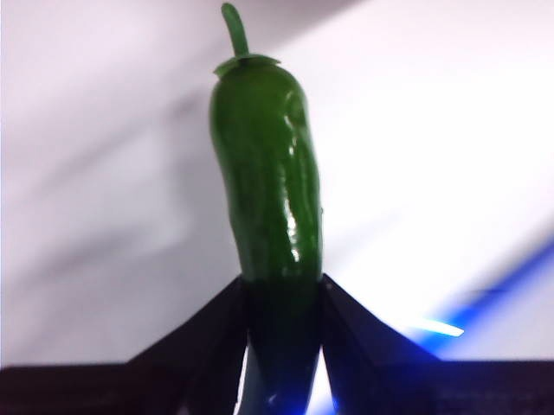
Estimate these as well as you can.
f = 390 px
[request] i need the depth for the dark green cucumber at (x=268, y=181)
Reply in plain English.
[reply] The camera sees the dark green cucumber at (x=268, y=181) at a depth of 10.9 centimeters.
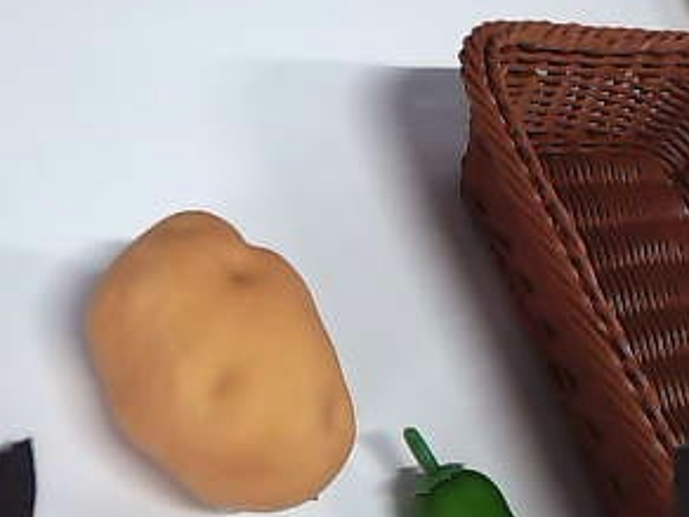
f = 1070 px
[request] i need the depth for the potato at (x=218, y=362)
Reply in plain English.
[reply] The camera sees the potato at (x=218, y=362) at a depth of 28.9 centimeters.
